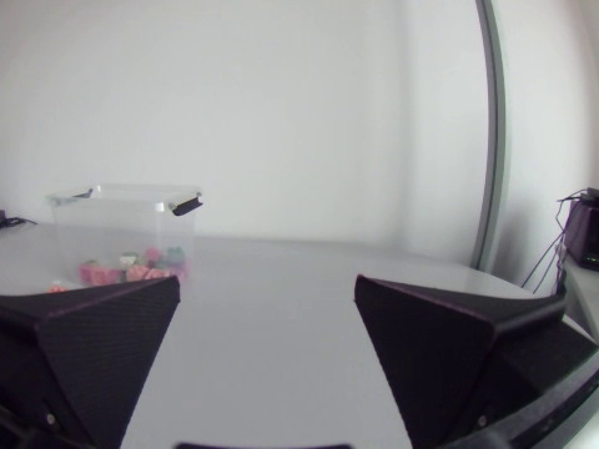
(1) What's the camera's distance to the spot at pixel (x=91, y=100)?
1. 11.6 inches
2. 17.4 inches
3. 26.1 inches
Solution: 3. 26.1 inches
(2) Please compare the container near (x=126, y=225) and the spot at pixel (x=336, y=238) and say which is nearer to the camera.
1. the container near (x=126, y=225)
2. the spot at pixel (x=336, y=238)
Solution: 1. the container near (x=126, y=225)
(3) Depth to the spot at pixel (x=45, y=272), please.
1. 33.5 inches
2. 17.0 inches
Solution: 2. 17.0 inches
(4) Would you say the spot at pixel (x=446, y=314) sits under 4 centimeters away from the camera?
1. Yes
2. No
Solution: 2. No
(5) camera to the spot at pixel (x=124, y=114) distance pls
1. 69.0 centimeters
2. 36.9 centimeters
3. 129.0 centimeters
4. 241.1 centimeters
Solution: 1. 69.0 centimeters
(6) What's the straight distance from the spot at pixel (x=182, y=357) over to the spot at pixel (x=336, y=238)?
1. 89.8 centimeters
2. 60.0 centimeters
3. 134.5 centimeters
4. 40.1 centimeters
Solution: 2. 60.0 centimeters
